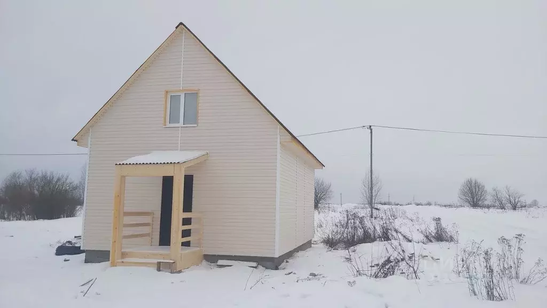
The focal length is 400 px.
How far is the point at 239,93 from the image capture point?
11.7m

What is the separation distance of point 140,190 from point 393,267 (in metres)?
7.53

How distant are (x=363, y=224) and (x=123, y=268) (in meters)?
10.1

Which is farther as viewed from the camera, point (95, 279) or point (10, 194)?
point (10, 194)

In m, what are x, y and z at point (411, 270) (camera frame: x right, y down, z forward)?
(3.31, 2.80, 9.51)

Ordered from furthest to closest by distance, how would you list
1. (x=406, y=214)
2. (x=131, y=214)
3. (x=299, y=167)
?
(x=406, y=214), (x=299, y=167), (x=131, y=214)

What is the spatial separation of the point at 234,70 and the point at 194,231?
16.9ft

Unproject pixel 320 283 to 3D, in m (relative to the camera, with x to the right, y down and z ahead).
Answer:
(1.00, 2.72, 8.36)

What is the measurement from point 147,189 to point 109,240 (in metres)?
1.86

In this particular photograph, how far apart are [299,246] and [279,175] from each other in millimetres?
4677

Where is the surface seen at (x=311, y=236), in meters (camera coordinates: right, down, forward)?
(1.71, 3.68, 17.80)

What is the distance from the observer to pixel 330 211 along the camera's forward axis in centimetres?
3906

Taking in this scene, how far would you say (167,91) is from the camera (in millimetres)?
12195

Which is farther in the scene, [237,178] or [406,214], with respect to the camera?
[406,214]

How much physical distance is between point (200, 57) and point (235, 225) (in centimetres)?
517

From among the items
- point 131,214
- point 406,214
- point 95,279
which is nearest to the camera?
point 95,279

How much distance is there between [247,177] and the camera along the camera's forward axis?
37.2 ft

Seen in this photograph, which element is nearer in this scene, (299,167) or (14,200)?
(299,167)

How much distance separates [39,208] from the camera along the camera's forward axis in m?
30.7

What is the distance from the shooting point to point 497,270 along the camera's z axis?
29.1 feet

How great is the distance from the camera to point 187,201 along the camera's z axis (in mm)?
11773

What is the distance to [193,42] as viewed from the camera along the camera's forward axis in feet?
39.9

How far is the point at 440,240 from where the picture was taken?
14992 millimetres
